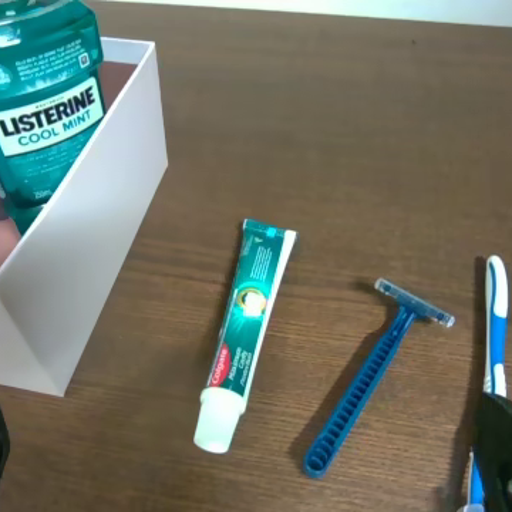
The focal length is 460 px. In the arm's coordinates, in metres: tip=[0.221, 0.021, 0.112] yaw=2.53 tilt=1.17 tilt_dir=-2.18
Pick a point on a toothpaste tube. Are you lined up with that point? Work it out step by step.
Toothpaste tube: pixel (246, 327)
Where the gripper would land if it went straight down: below the picture
Offset right in the picture ≈ 0.010 m
Offset up in the picture ≈ 0.092 m
Picture right, in the arm's axes = (cos(yaw), sin(yaw)) = (cos(2.53), sin(2.53)) = (-0.819, 0.574)
Picture up, in the arm's axes = (-sin(yaw), cos(yaw)) = (-0.574, -0.819)
Move = offset right × picture right + offset up × picture up = 0.010 × (-0.819, 0.574) + 0.092 × (-0.574, -0.819) = (-0.061, -0.070) m
Target = tip + move = (0.221, 0.021) + (-0.061, -0.070) = (0.160, -0.049) m
Distance to move = √((-0.061)² + (-0.070)²) = 0.093 m
Lined up (within 0.02 m)? 0.093 ≥ 0.02, so no
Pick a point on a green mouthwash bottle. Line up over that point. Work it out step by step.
Green mouthwash bottle: pixel (33, 98)
Where the gripper would land if it went straight down: below the picture
Offset right in the picture ≈ -0.096 m
Offset up in the picture ≈ 0.166 m
Picture right, in the arm's axes = (cos(yaw), sin(yaw)) = (cos(2.53), sin(2.53)) = (-0.819, 0.574)
Picture up, in the arm's axes = (-sin(yaw), cos(yaw)) = (-0.574, -0.819)
Move = offset right × picture right + offset up × picture up = -0.096 × (-0.819, 0.574) + 0.166 × (-0.574, -0.819) = (-0.017, -0.191) m
Target = tip + move = (0.221, 0.021) + (-0.017, -0.191) = (0.204, -0.170) m
Distance to move = √((-0.017)² + (-0.191)²) = 0.192 m
Lined up before the move (within 0.02 m)? 0.192 ≥ 0.02, so no
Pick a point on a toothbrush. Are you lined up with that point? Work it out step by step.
Toothbrush: pixel (495, 320)
Where the gripper would land if it went straight down: below the picture
Offset right in the picture ≈ 0.144 m
Offset up in the picture ≈ 0.103 m
Picture right, in the arm's axes = (cos(yaw), sin(yaw)) = (cos(2.53), sin(2.53)) = (-0.819, 0.574)
Picture up, in the arm's axes = (-sin(yaw), cos(yaw)) = (-0.574, -0.819)
Move = offset right × picture right + offset up × picture up = 0.144 × (-0.819, 0.574) + 0.103 × (-0.574, -0.819) = (-0.177, -0.002) m
Target = tip + move = (0.221, 0.021) + (-0.177, -0.002) = (0.044, 0.019) m
Distance to move = √((-0.177)² + (-0.002)²) = 0.177 m
Lined up (within 0.02 m)? 0.177 ≥ 0.02, so no
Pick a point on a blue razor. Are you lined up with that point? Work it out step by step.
Blue razor: pixel (367, 373)
Where the gripper would land if it went straight down: below the picture
Offset right in the picture ≈ 0.070 m
Offset up in the picture ≈ 0.074 m
Picture right, in the arm's axes = (cos(yaw), sin(yaw)) = (cos(2.53), sin(2.53)) = (-0.819, 0.574)
Picture up, in the arm's axes = (-sin(yaw), cos(yaw)) = (-0.574, -0.819)
Move = offset right × picture right + offset up × picture up = 0.070 × (-0.819, 0.574) + 0.074 × (-0.574, -0.819) = (-0.100, -0.020) m
Target = tip + move = (0.221, 0.021) + (-0.100, -0.020) = (0.121, 0.001) m
Distance to move = √((-0.100)² + (-0.020)²) = 0.102 m
Lined up (within 0.02 m)? 0.102 ≥ 0.02, so no
